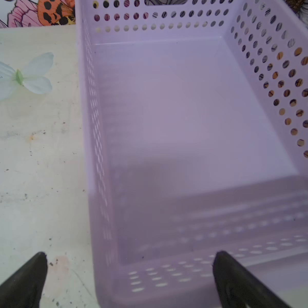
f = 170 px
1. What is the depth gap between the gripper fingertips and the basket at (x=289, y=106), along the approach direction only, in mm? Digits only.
160
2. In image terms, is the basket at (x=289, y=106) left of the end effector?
Nope.
